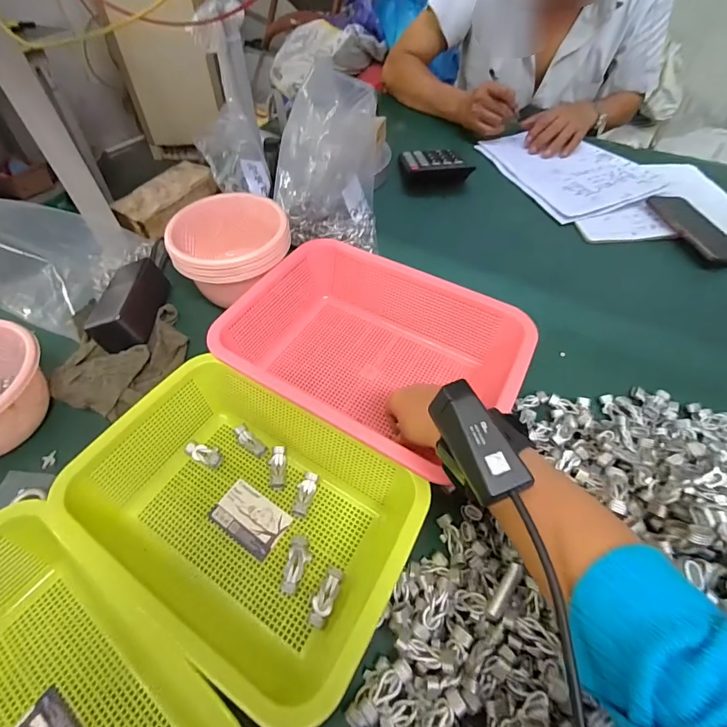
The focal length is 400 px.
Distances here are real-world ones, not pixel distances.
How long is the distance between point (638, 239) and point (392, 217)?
0.389 metres

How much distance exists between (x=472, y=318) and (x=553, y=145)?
1.743ft

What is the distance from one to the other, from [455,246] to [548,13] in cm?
51.7

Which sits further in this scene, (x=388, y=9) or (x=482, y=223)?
(x=388, y=9)

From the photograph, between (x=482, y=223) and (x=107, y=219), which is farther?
(x=482, y=223)

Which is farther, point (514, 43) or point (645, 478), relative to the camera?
point (514, 43)

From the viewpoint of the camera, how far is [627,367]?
54.5 cm

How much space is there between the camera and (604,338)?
57.2 cm

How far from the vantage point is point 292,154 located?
54.2cm

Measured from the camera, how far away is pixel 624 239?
63.5 centimetres

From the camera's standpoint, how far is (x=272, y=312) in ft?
1.595

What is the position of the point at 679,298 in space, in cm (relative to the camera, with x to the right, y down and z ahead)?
(43.4, -9.3, 57.0)

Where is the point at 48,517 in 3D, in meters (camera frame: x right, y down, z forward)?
(-0.250, 0.120, 0.315)

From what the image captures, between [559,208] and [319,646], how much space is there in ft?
2.274

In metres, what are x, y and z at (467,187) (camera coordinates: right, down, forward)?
(0.187, -0.324, 0.713)

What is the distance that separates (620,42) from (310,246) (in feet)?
2.686

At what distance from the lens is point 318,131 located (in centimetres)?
49.8

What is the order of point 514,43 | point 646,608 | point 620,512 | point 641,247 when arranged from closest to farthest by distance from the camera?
point 646,608 < point 620,512 < point 641,247 < point 514,43

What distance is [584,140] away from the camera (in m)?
0.812

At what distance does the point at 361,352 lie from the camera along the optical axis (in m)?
0.501

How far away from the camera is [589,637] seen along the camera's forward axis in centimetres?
20.6

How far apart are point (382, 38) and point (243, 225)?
114.5 cm

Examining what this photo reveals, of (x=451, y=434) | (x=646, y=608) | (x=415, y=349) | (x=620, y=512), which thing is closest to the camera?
(x=646, y=608)
